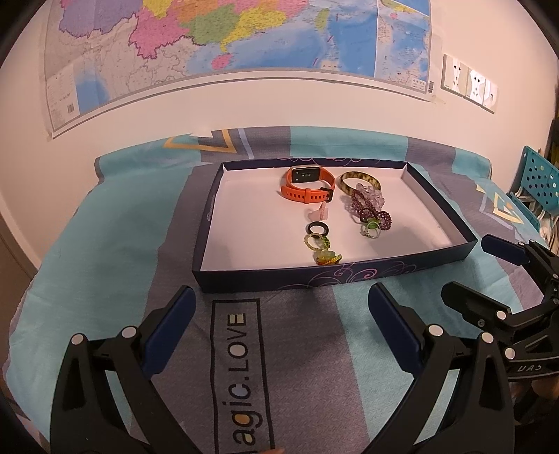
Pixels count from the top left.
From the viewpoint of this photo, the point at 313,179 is 297 millimeters away.
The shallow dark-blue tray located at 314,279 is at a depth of 167 millimeters.
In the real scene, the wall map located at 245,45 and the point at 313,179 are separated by 262 millimeters, point to point.
